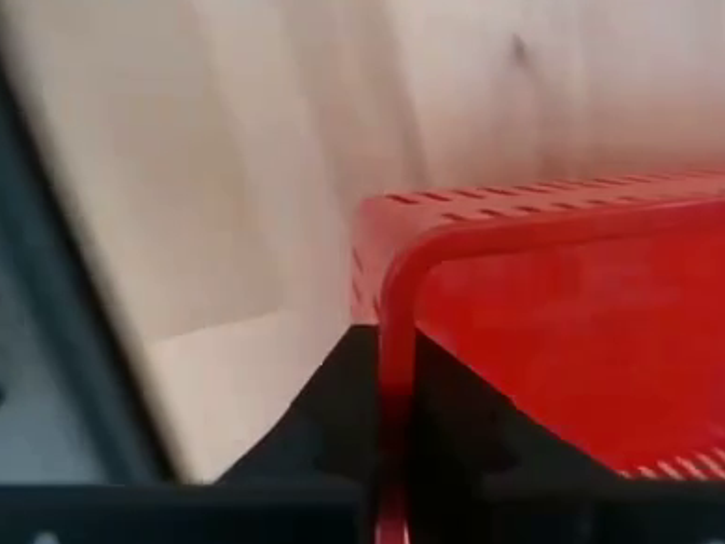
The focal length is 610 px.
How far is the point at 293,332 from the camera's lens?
6.89 inches

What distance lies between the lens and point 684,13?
152mm

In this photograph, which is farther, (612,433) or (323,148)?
(612,433)

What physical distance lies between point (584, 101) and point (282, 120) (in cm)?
7.8

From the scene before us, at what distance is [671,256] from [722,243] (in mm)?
15

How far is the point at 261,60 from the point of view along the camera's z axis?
14.8 centimetres

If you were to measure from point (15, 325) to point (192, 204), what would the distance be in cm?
6.3

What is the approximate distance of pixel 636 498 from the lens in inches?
1.45

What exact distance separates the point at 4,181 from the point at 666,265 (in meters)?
0.182

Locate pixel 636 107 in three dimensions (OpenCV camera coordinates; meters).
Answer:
(0.070, -0.043, 0.159)

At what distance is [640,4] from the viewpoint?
0.150 metres

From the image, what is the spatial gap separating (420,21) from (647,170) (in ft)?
0.238

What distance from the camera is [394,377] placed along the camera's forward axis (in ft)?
0.276

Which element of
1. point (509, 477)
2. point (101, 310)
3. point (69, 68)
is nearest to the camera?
point (509, 477)

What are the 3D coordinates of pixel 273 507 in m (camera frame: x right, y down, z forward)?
(-0.005, 0.013, 0.034)

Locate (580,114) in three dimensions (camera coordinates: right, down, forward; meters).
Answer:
(0.056, -0.041, 0.159)

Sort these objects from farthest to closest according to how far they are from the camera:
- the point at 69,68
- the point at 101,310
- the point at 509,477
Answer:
the point at 101,310 > the point at 69,68 > the point at 509,477

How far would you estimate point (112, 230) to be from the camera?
16.1 cm

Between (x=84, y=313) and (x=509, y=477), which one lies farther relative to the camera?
(x=84, y=313)

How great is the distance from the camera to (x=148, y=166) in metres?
0.156

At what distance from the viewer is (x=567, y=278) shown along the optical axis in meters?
0.172

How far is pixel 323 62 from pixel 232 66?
0.90 inches

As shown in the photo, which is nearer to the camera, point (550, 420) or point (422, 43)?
point (422, 43)
